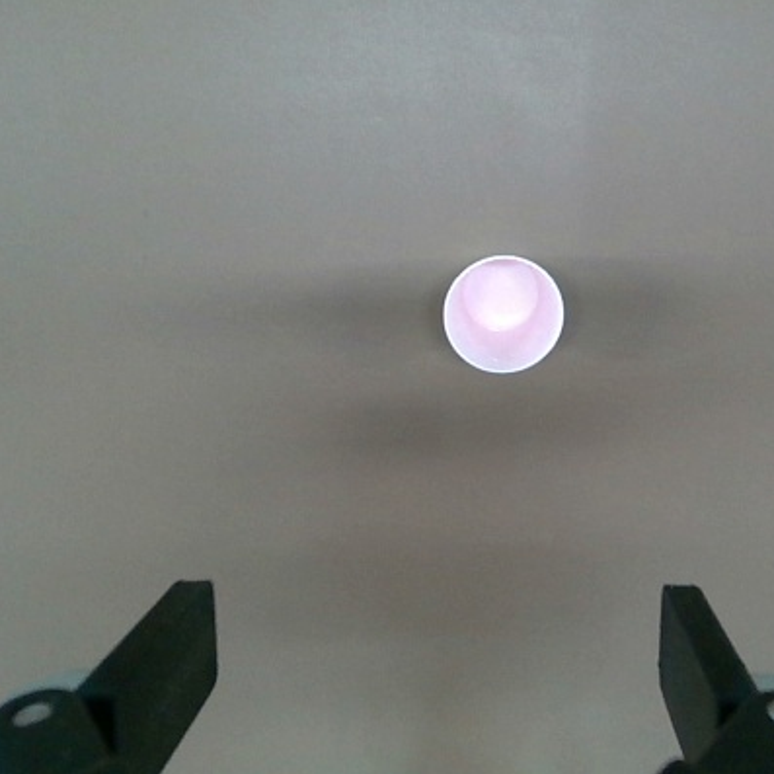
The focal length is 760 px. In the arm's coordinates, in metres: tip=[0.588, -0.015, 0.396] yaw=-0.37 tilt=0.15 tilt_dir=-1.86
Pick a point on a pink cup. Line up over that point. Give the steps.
Pink cup: at (503, 307)
Where the gripper would land: (467, 275)
Offset right in the image ≈ 0.026 m
Offset up in the image ≈ -0.024 m
Image right, in the arm's axes = (cos(yaw), sin(yaw)) = (cos(-0.37), sin(-0.37)) = (0.932, -0.362)
Image up, in the arm's axes = (-sin(yaw), cos(yaw)) = (0.362, 0.932)
Move = offset right · image right + offset up · image up = 0.026 · (0.932, -0.362) + (-0.024) · (0.362, 0.932) = (0.016, -0.032) m
Target = tip + move = (0.588, -0.015) + (0.016, -0.032) = (0.604, -0.047) m
Distance to move = √(0.016² + (-0.032)²) = 0.036 m
Lined up already (within 0.02 m)? 0.036 ≥ 0.02, so no
